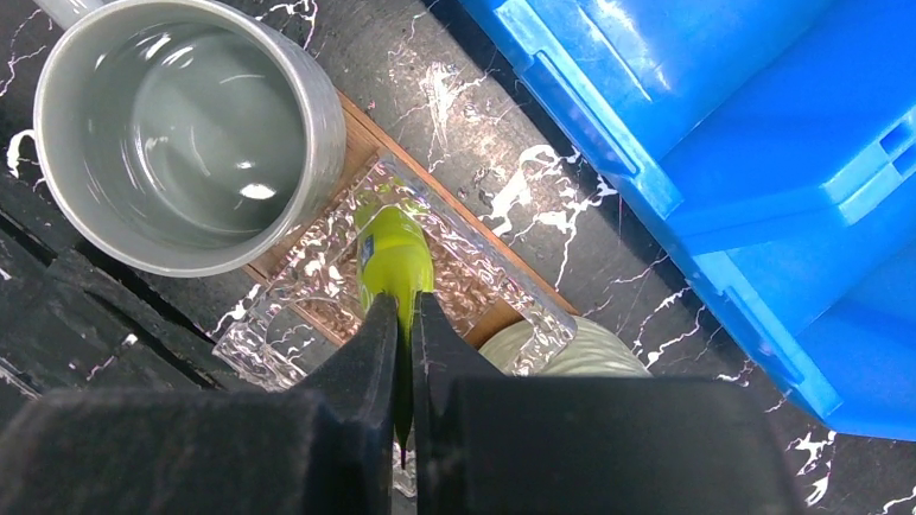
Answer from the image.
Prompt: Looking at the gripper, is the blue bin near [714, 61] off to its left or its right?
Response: Right.

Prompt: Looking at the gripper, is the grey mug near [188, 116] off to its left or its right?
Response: Left.

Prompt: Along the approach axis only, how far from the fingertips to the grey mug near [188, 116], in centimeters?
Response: 11.4 cm.

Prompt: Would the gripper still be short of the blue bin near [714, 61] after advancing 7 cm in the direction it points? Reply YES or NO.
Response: YES.

